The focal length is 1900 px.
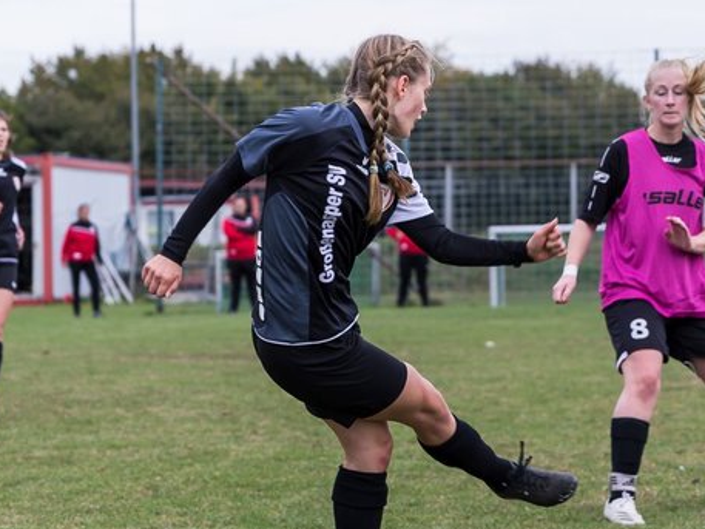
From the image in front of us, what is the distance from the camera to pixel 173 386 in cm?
1394

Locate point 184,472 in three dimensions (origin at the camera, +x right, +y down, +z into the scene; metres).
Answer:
(-0.79, 0.98, 8.93)

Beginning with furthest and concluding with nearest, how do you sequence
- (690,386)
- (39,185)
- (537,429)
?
(39,185) → (690,386) → (537,429)

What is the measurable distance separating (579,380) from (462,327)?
7.95 meters

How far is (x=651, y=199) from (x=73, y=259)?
21441mm

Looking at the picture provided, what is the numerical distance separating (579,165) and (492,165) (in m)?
1.46

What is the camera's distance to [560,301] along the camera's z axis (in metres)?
7.07

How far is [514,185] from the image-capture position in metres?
32.3

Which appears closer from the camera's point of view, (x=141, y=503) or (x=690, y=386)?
(x=141, y=503)

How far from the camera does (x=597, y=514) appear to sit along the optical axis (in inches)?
296

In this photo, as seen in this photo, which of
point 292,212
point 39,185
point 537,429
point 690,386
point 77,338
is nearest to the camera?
point 292,212

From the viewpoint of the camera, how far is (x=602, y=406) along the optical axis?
469 inches

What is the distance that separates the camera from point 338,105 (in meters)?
5.53

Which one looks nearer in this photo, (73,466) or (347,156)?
(347,156)

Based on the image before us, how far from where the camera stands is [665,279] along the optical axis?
781 cm

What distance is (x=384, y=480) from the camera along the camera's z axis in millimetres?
5729

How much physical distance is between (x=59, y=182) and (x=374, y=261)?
594 centimetres

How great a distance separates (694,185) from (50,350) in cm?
1137

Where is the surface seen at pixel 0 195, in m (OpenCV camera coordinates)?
(-2.20, -0.43, 11.93)

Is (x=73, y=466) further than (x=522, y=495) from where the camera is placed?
Yes

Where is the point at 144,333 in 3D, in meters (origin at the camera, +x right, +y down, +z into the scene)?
(-2.38, 0.79, 21.67)

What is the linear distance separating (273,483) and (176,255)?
324 centimetres

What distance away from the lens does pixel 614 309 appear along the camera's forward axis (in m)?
7.85
